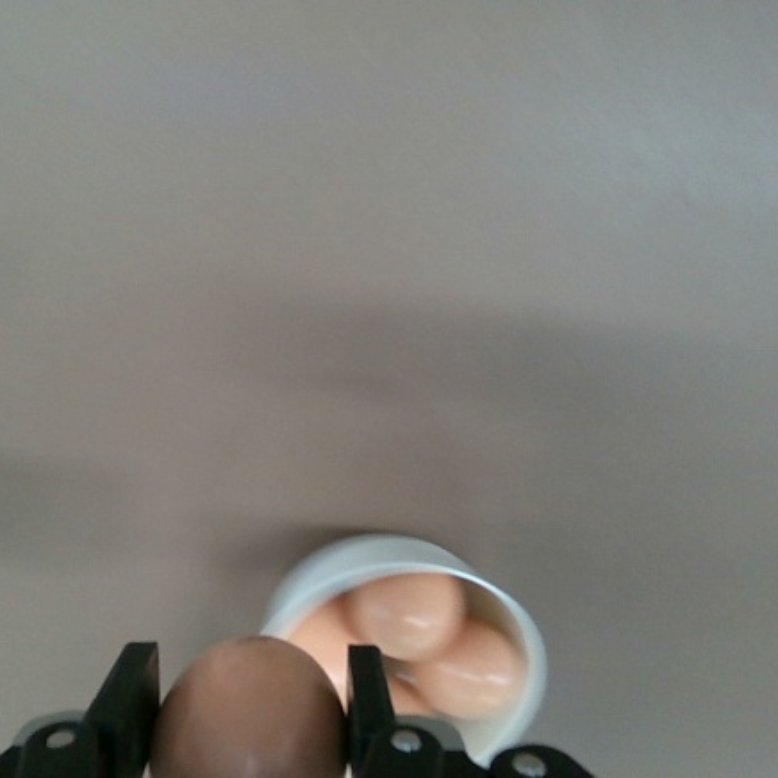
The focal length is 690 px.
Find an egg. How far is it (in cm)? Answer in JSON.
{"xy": [409, 614], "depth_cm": 26.6}
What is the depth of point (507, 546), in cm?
31.4
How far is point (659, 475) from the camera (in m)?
0.308
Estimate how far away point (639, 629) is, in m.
0.336
